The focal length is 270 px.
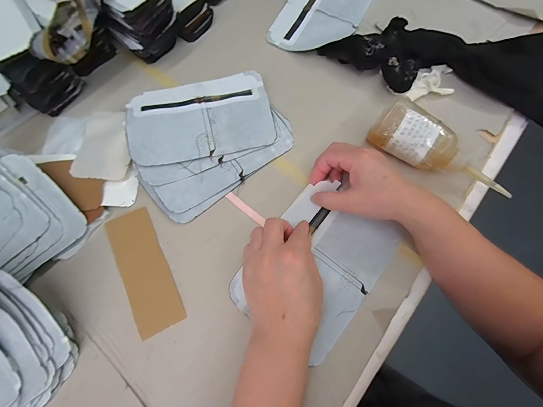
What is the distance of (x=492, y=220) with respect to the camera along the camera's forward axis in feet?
4.180

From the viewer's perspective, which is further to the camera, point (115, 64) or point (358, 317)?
point (115, 64)

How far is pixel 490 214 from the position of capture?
1.281 meters

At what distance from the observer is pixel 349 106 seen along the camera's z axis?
15.87 inches

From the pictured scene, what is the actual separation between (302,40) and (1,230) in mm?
475

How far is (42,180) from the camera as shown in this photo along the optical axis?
32.1 cm

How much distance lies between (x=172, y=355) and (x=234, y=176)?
214 mm

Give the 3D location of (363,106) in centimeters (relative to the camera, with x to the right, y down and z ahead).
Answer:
(13.7, -14.4, 40.1)

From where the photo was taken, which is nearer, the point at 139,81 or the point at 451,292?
the point at 451,292

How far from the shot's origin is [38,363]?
257 millimetres

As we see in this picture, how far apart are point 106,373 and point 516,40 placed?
0.697m

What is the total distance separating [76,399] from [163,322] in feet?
0.350

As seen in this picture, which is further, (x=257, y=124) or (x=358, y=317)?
(x=257, y=124)

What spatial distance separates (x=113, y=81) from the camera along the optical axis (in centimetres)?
40.8

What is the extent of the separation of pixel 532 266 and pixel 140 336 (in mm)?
1605

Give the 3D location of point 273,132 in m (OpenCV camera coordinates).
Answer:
(0.002, -0.099, 0.378)

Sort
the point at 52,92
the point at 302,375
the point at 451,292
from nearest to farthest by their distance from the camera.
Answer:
the point at 302,375, the point at 451,292, the point at 52,92

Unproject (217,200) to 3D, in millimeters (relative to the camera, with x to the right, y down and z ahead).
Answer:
(-70, -4, 348)

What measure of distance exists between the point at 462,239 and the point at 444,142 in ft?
0.381

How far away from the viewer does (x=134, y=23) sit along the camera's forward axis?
34.5 cm

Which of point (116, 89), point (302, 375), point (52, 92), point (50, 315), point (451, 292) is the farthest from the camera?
point (116, 89)

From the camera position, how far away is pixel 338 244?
0.325 metres

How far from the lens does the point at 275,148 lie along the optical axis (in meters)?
0.372
